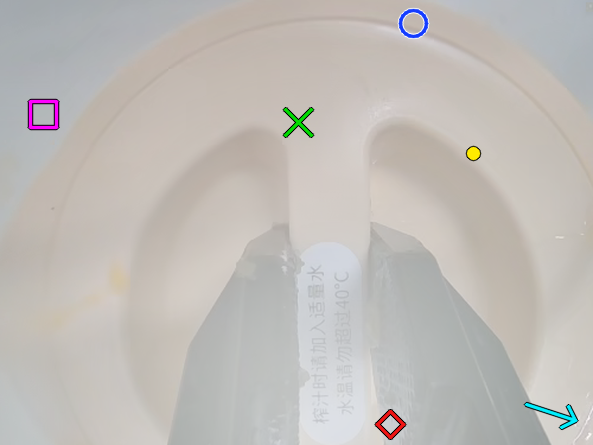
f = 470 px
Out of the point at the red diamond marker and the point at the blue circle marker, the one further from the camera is the point at the blue circle marker.
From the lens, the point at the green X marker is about 0.096 metres away.
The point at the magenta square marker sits 0.105 metres from the camera.
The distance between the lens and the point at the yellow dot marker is 0.098 metres.
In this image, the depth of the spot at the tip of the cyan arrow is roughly 0.097 metres.
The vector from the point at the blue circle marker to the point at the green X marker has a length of 0.033 metres.
